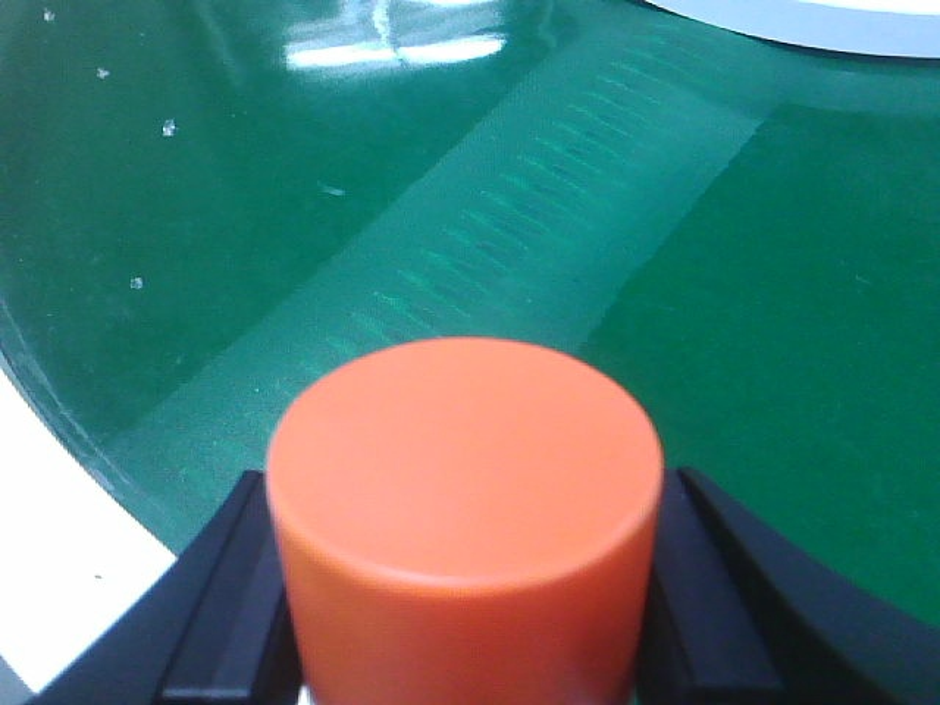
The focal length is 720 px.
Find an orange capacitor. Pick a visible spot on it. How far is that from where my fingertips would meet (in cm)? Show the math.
Where the fingertips would meet: pixel (470, 510), depth ≈ 12.0 cm
Orange capacitor: pixel (464, 485), depth ≈ 8.4 cm
Forward = object depth − fingertip depth = 8.4 − 12.0 = -3.6 cm
Right of the fingertips ≈ -0.1 cm
Down from the fingertips ≈ -1.2 cm
Distance = √(forward² + right² + down²) = √((-3.6)² + (-0.1)² + (-1.2)²) = 3.8 cm
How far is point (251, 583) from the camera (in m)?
0.102
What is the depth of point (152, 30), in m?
0.563
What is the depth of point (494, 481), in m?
0.085
